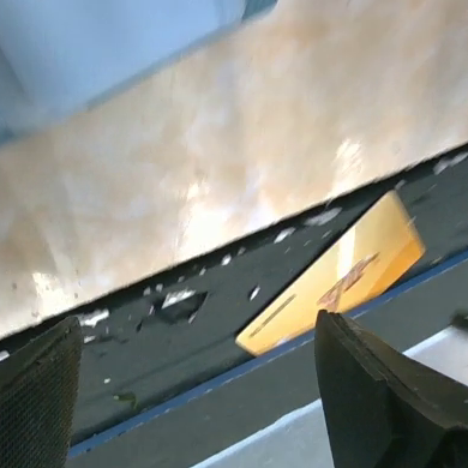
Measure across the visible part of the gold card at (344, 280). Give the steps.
Physical size ~ 7.7 cm
Endpoints: (278, 344), (409, 219)
Size in the image = sqrt((409 - 278)**2 + (344 - 219)**2) = 181 px
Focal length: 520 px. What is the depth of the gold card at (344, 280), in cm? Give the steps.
Distance = focal length * physical size / size in the image = 520 * 7.7 / 181 = 22.1 cm
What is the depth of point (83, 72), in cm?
11.1
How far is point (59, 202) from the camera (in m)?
0.143
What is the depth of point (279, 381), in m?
0.239
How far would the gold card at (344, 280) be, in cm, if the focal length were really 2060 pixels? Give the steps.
Distance = focal length * physical size / size in the image = 2060 * 7.7 / 181 = 87.6 cm
